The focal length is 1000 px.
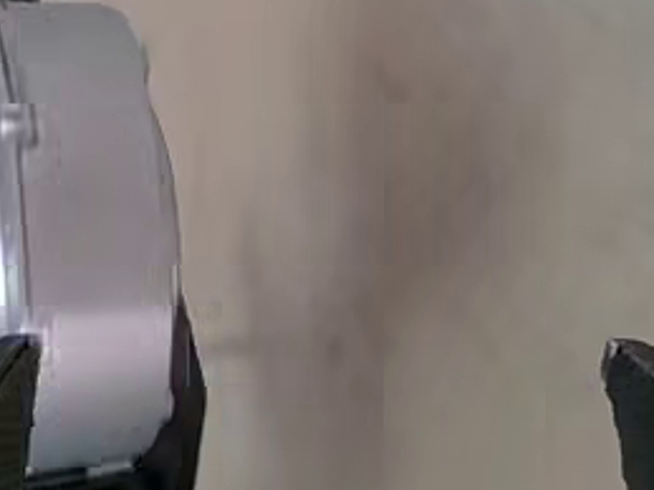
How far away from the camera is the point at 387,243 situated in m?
0.250

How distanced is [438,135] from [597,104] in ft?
0.167

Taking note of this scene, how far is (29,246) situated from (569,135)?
0.343ft

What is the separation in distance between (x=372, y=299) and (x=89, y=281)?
0.399 ft

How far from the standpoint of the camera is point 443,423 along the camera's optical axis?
9.03 inches

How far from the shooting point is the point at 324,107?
11.01 inches

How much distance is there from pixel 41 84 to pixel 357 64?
0.131 m

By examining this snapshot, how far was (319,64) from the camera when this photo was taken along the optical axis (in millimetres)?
283

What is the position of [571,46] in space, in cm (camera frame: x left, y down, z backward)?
(-4.5, -3.8, -19.1)

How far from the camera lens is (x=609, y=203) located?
18.4 cm

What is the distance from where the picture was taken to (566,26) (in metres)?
0.192

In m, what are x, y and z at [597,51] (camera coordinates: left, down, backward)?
(-0.049, -0.035, -0.186)

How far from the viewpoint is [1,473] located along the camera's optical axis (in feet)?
0.279

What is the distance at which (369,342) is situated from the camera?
0.259 meters

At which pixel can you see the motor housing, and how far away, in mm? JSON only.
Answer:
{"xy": [77, 226], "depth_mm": 144}
